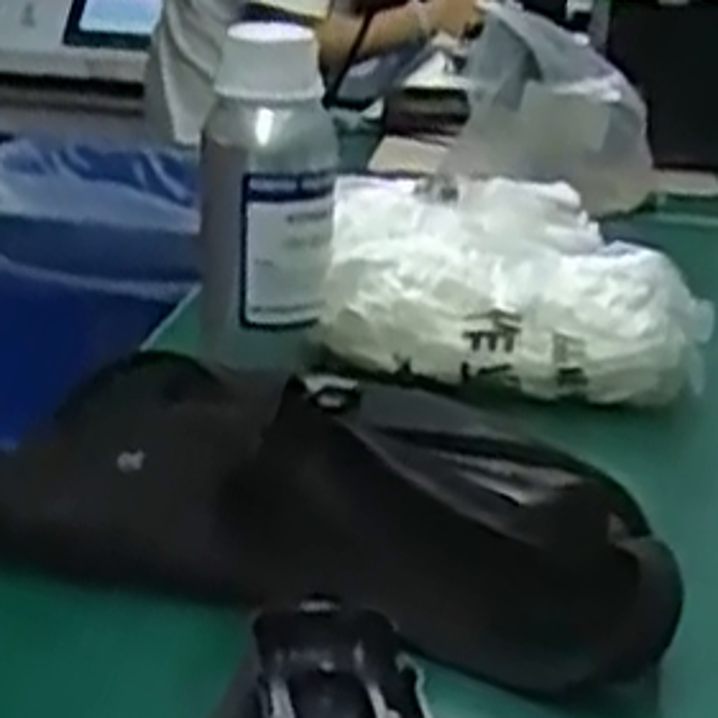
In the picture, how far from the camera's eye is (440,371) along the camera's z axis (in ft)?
3.084

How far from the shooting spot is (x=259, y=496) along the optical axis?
2.205ft

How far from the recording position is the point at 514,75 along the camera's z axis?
143.6cm

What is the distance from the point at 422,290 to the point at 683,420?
0.159m

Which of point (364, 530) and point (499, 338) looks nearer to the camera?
point (364, 530)

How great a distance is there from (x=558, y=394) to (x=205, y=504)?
0.288 meters

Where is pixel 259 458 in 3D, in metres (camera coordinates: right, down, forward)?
(-0.040, 0.040, 0.678)

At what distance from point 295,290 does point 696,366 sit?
0.733 ft

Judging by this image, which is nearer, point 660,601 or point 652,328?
point 660,601

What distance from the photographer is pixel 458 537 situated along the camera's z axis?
655 mm

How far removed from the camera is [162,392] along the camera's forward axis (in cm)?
73.3

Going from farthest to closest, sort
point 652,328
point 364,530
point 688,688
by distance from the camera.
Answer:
point 652,328 > point 364,530 > point 688,688

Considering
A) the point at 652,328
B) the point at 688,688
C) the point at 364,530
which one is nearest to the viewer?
the point at 688,688

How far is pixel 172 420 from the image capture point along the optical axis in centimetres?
72.1

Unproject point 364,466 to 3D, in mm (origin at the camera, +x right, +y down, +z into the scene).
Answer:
(2, 42, 668)

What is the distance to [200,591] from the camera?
68.1 centimetres

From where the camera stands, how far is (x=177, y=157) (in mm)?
2541

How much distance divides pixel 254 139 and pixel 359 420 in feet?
0.926

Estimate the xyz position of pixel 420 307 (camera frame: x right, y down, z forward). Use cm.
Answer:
(3.4, -2.8, 94.3)

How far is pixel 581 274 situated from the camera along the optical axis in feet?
3.074

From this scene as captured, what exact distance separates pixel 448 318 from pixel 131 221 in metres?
1.129

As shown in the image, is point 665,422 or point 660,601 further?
point 665,422

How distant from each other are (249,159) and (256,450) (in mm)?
291
